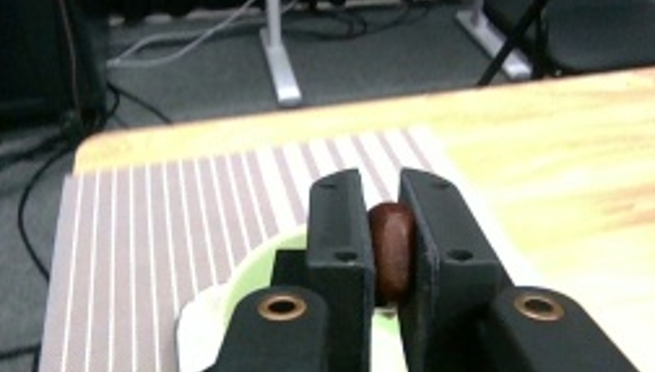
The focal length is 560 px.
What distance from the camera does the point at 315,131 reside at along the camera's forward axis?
49.3cm

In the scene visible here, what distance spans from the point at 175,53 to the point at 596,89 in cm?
157.5

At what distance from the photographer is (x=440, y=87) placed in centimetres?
171.8

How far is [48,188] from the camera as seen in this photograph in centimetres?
136.5

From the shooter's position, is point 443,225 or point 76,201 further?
point 76,201

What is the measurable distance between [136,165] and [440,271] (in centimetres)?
41.2

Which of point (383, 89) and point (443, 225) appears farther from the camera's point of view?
point (383, 89)

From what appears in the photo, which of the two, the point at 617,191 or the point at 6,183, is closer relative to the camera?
the point at 617,191

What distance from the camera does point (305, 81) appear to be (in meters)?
1.738

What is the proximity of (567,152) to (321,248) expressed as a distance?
0.445 meters

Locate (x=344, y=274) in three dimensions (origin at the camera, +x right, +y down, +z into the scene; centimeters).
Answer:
(0.2, 1.2, 7.7)

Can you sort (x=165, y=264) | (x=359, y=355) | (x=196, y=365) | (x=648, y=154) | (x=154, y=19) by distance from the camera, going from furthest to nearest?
(x=154, y=19) > (x=648, y=154) > (x=165, y=264) > (x=196, y=365) > (x=359, y=355)

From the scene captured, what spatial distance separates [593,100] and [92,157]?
0.461 m

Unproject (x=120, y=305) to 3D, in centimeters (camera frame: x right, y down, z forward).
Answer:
(-12.7, 7.4, 34.2)

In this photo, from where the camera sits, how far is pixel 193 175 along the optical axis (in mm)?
442

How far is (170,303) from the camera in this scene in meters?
0.344

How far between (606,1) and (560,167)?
0.895 metres

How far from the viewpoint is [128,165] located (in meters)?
0.451

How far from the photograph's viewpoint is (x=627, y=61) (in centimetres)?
97.0

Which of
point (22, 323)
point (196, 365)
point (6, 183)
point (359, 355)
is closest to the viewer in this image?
point (359, 355)

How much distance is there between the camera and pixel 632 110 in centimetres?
53.2

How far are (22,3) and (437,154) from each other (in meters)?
1.230

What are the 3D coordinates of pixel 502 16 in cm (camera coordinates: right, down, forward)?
(34.4, -33.2, 111.5)
